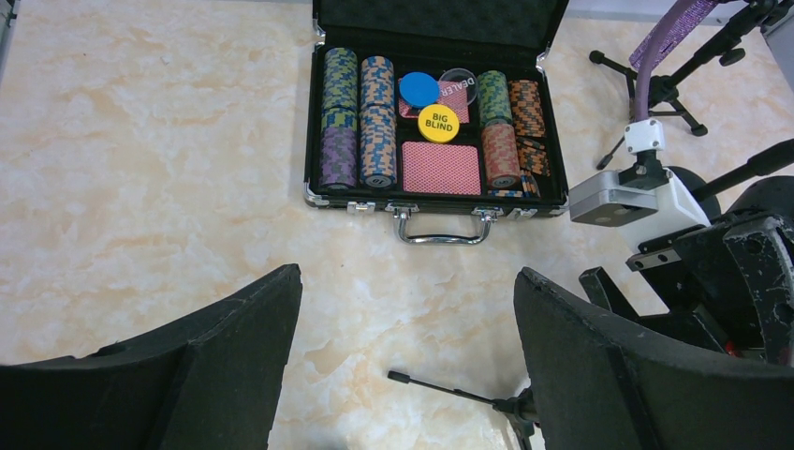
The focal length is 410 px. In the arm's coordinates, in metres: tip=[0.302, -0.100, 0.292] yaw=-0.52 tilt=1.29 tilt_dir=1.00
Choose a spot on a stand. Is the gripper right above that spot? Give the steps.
Stand: at (449, 389)
Where the gripper would land: (355, 355)
Gap right in the picture ≈ 0.093 m
Gap up in the picture ≈ -0.031 m
Picture right, in the arm's axes = (cos(yaw), sin(yaw)) = (cos(-0.52), sin(-0.52)) = (0.868, -0.497)
Picture up, in the arm's axes = (-sin(yaw), cos(yaw)) = (0.497, 0.868)
Move = gap right * picture right + gap up * picture up = 0.093 * (0.868, -0.497) + (-0.031) * (0.497, 0.868) = (0.065, -0.073) m
Goal = tip + move = (0.302, -0.100) + (0.065, -0.073) = (0.367, -0.173) m
Distance to move = sqrt(0.065^2 + (-0.073)^2) = 0.098 m
Lined up (within 0.02 m)? 0.098 >= 0.02, so no
